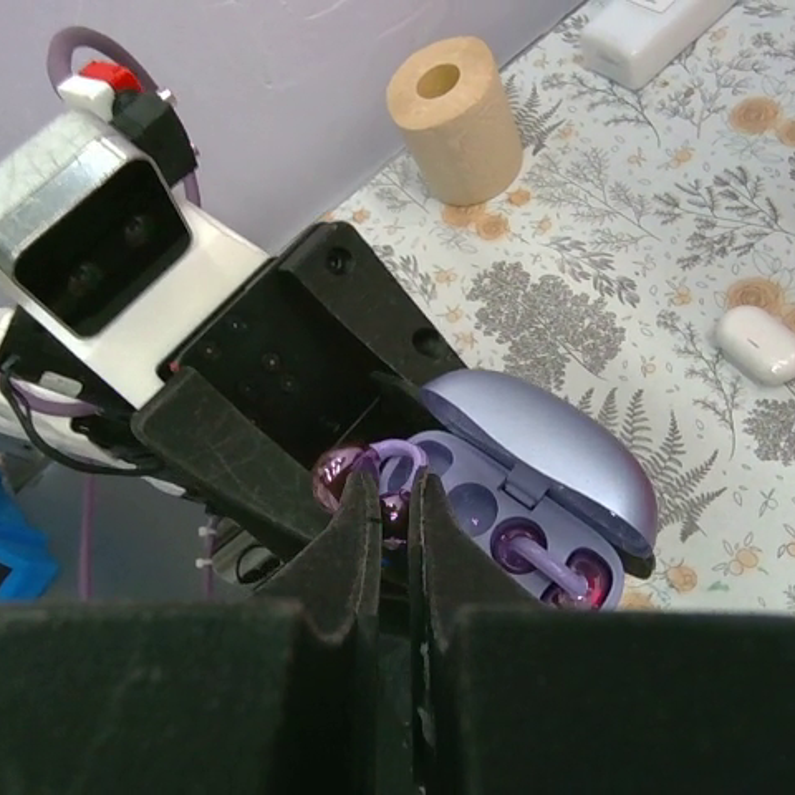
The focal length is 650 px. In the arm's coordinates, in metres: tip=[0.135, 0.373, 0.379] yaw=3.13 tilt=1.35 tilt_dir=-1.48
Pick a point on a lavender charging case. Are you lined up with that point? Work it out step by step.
Lavender charging case: at (522, 459)
Going straight down, the gripper lands at: (611, 644)
Gap right in the picture ≈ 0.029 m (as if seen from straight overhead; perspective puts the point's pixel left of the landing spot)
Gap up in the picture ≈ 0.002 m
Picture right, in the arm's axes = (cos(yaw), sin(yaw)) = (cos(3.13), sin(3.13)) = (-1.000, 0.012)
Picture up, in the arm's axes = (-sin(yaw), cos(yaw)) = (-0.012, -1.000)
Move = gap right × picture right + gap up × picture up = 0.029 × (-1.000, 0.012) + 0.002 × (-0.012, -1.000) = (-0.029, -0.002) m
New position = tip + move = (0.135, 0.373) + (-0.029, -0.002) = (0.106, 0.371) m
Distance to move = √((-0.029)² + (-0.002)²) = 0.029 m
Lined up (within 0.02 m)? 0.029 ≥ 0.02, so no
